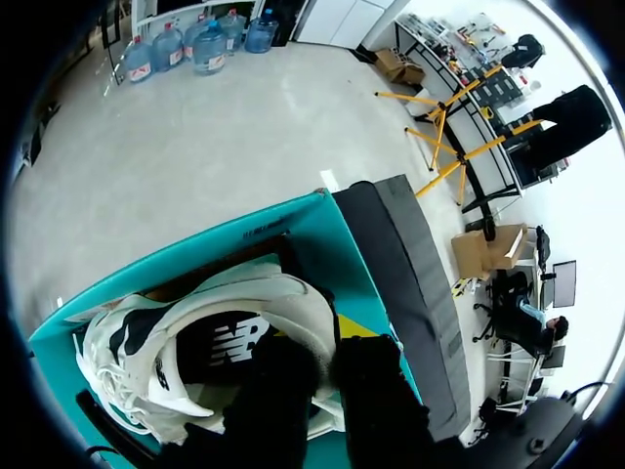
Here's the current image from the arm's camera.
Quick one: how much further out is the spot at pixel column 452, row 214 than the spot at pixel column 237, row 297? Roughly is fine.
1.66 m

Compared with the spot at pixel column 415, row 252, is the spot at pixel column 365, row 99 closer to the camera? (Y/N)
N

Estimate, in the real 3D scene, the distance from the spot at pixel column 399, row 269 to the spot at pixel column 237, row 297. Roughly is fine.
0.33 m

